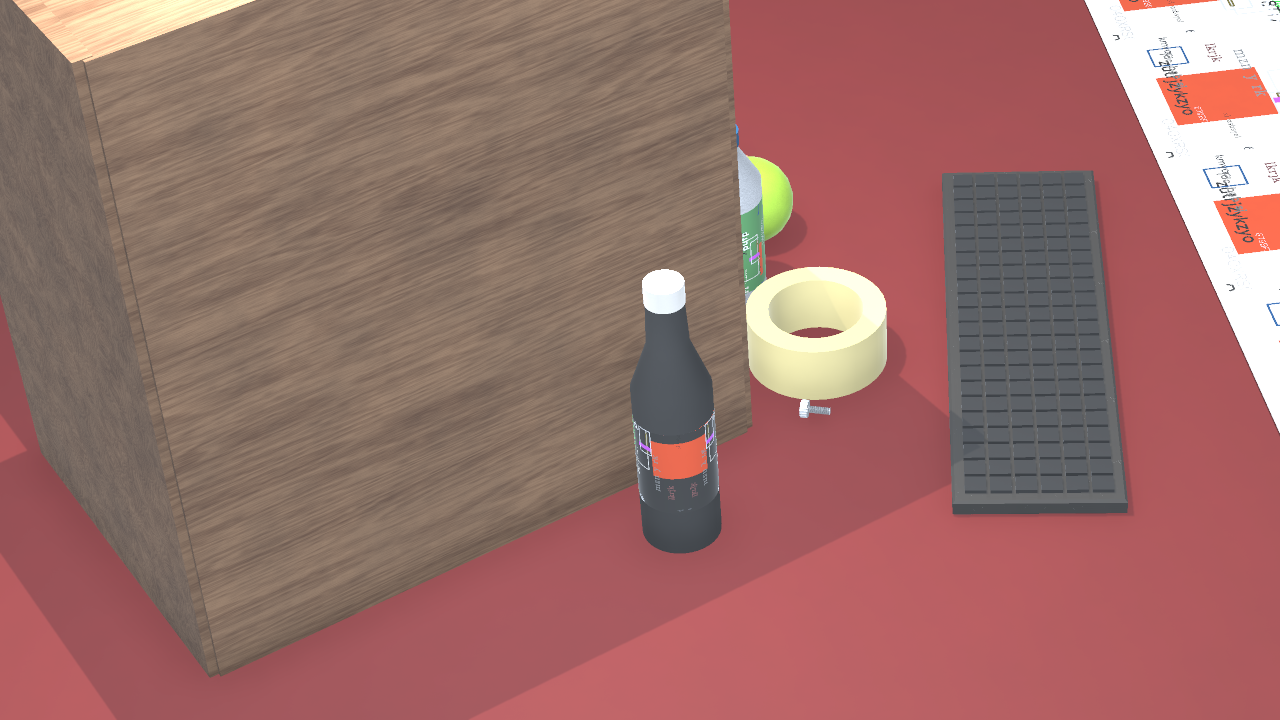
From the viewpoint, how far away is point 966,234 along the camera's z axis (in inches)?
93.97

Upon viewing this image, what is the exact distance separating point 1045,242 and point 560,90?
58.8cm

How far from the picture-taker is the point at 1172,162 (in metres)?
3.82

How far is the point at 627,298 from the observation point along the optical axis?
208.4cm

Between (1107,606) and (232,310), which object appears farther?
(1107,606)

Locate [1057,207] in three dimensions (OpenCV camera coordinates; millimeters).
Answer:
(354, -129, 2408)

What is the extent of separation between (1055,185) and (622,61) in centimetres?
60.1

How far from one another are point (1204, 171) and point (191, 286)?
7.268 ft

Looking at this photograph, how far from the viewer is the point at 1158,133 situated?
3879mm

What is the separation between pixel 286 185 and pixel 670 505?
41.0cm

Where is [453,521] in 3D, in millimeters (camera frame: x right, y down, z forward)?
(-138, 119, 2103)

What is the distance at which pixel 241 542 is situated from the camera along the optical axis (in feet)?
6.56

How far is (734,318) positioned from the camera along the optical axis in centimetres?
215.6

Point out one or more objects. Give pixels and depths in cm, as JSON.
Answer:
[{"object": "bottle", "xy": [674, 426], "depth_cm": 204.7}]

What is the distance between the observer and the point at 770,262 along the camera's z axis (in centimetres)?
240.3

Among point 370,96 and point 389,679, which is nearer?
point 370,96

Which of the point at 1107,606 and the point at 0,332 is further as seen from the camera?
the point at 0,332

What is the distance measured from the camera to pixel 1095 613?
2044 mm
